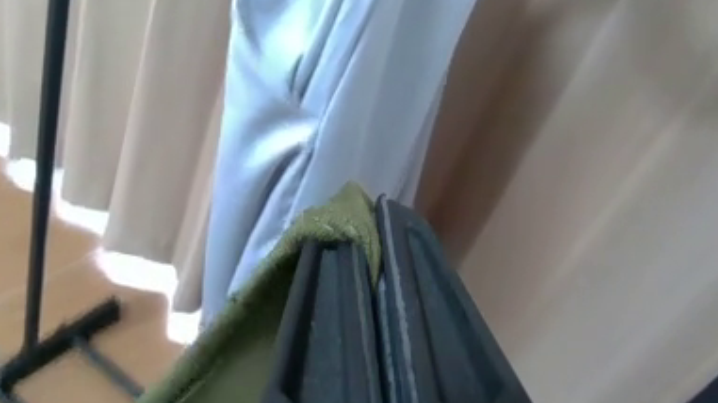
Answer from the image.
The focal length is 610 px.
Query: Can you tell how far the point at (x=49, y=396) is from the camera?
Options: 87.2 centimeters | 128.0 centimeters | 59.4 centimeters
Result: 87.2 centimeters
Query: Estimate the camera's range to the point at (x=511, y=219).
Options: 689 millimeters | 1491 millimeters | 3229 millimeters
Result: 689 millimeters
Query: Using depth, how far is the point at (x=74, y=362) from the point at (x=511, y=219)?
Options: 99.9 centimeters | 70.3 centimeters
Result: 70.3 centimeters
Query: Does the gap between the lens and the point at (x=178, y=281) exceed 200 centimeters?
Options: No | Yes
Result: No
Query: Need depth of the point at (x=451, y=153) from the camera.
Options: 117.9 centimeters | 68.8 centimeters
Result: 68.8 centimeters
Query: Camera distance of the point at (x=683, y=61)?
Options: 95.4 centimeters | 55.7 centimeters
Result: 55.7 centimeters
